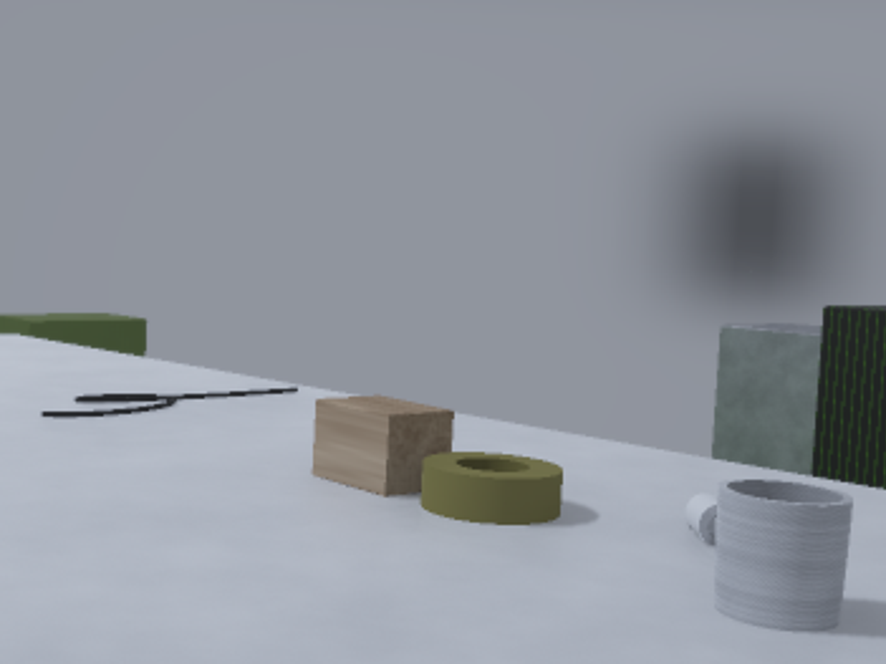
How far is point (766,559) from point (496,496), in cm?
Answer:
14.0 centimetres.
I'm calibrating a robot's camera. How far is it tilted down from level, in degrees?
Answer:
4°.
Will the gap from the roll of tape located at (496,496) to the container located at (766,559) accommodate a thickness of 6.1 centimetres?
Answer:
Yes.
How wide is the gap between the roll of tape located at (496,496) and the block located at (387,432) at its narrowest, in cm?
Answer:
0.8 centimetres.
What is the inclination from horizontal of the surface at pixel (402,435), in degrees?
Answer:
90°.
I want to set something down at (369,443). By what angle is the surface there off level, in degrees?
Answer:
90°.
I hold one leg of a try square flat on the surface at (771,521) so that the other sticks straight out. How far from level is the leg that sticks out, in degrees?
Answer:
1°.
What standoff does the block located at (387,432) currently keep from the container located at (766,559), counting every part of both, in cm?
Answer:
17.1 centimetres.
